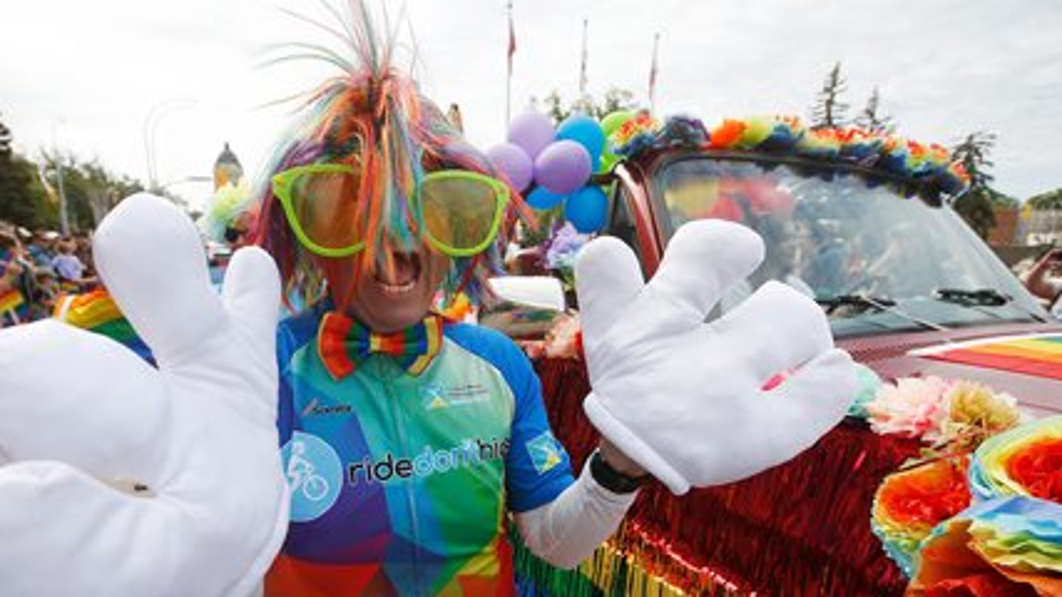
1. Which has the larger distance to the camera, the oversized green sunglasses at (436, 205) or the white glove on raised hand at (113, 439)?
oversized green sunglasses
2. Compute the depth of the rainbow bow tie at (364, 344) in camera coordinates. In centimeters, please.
91.2
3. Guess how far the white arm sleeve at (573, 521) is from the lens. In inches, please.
36.6
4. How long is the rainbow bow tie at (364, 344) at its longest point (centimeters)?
13.1
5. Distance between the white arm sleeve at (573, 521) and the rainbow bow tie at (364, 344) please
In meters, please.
0.298
